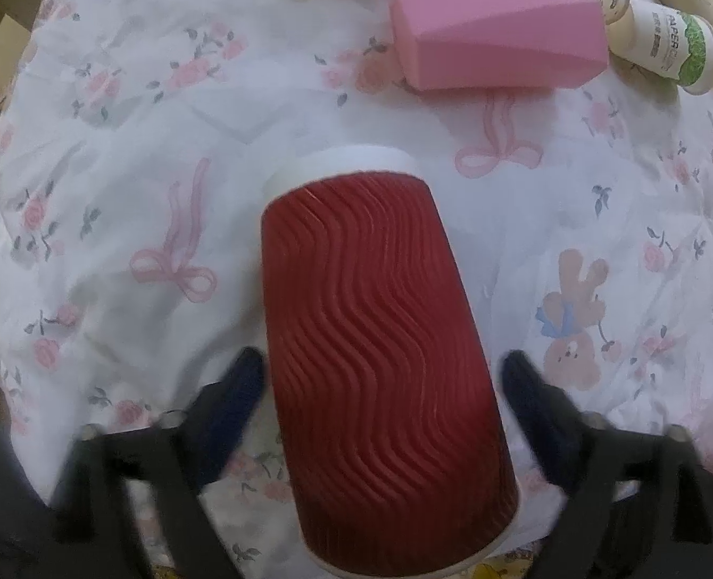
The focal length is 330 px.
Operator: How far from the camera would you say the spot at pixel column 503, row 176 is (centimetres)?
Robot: That's 14.1 centimetres.
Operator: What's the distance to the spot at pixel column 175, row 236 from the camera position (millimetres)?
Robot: It's about 133 millimetres away.
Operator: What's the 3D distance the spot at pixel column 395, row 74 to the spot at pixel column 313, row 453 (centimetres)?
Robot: Close to 16.1 centimetres.
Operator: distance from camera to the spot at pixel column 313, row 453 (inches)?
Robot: Roughly 3.1 inches from the viewpoint.
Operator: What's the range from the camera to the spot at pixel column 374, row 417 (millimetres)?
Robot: Close to 76 millimetres.
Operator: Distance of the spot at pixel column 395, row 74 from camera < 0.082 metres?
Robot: Nope
